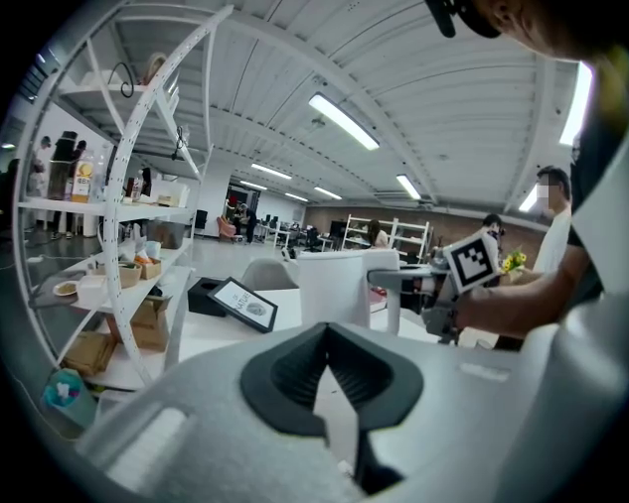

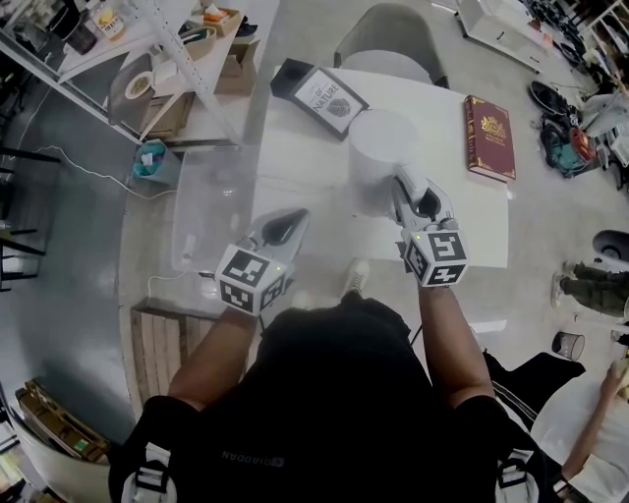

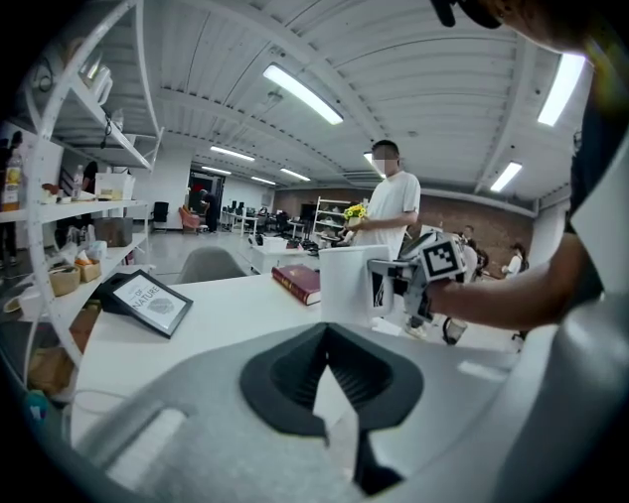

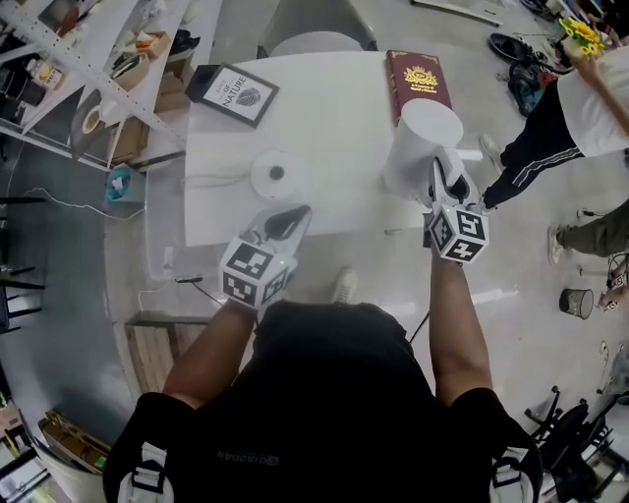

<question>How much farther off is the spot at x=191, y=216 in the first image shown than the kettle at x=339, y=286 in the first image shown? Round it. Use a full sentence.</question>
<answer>Measured from the camera, the spot at x=191, y=216 in the first image shown sits behind the kettle at x=339, y=286 in the first image shown by 373 cm.</answer>
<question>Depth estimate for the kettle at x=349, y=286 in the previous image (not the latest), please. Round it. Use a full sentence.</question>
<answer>Seen from the camera, the kettle at x=349, y=286 in the previous image (not the latest) lies at a depth of 33 cm.</answer>
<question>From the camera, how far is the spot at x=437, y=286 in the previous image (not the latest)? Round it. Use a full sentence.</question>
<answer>By my estimate, the spot at x=437, y=286 in the previous image (not the latest) is 22 cm from the camera.</answer>
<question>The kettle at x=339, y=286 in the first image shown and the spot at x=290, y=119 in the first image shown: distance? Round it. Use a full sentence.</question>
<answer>The spot at x=290, y=119 in the first image shown lies at a distance from the kettle at x=339, y=286 in the first image shown of about 305 cm.</answer>
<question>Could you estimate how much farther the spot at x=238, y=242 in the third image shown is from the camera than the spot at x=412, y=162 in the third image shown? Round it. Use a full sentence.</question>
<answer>The range offset of the spot at x=238, y=242 in the third image shown beyond the spot at x=412, y=162 in the third image shown is 136 cm.</answer>
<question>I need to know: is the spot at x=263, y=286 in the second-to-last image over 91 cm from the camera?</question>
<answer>no</answer>
